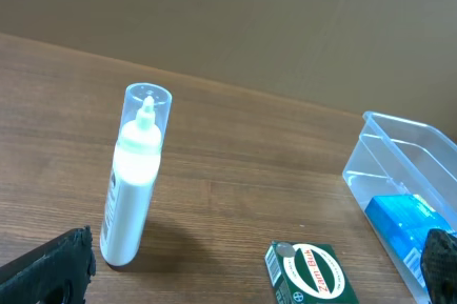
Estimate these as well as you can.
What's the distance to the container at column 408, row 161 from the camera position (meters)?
Roughly 0.373 m.
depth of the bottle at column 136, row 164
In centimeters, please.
Roughly 21.9 cm.
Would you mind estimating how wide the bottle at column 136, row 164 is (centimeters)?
Roughly 2.8 cm.
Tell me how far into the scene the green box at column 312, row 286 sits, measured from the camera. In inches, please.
Roughly 10.7 in.
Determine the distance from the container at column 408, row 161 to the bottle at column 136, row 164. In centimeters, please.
Roughly 28.7 cm.
